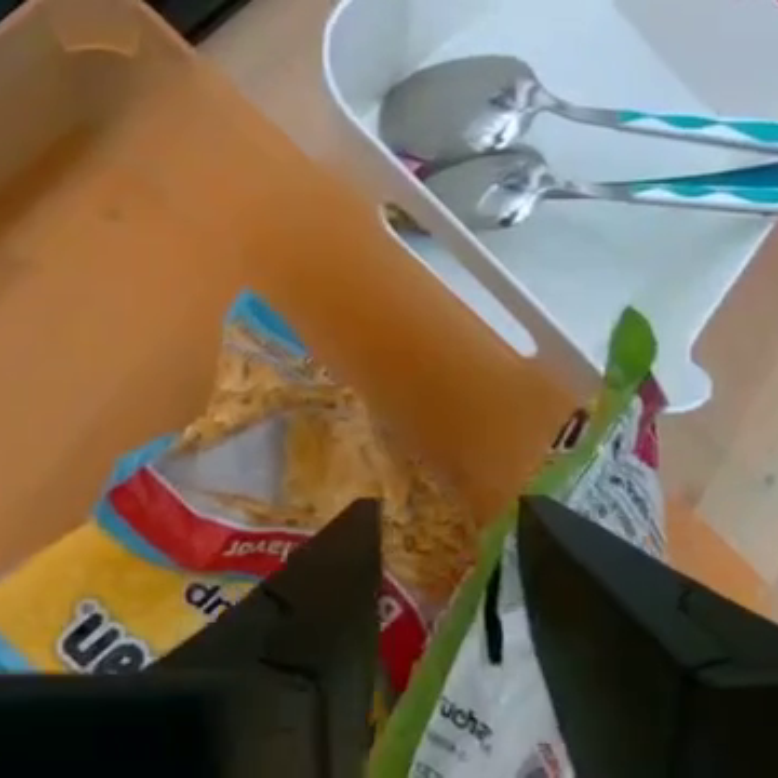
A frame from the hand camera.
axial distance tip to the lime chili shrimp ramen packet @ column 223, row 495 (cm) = 6.4
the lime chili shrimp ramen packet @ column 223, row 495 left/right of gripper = left
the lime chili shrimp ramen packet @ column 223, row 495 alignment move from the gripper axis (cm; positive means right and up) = [-5.0, -3.0]
